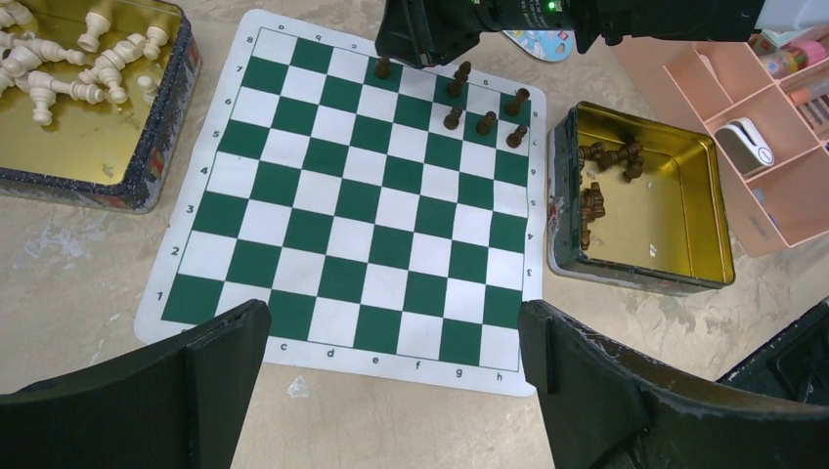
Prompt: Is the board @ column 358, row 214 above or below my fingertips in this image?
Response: above

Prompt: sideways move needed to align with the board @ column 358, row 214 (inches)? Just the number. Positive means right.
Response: -1.9

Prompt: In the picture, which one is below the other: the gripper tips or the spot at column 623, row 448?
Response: the spot at column 623, row 448

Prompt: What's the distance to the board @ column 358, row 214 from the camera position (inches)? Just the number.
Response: 15.0

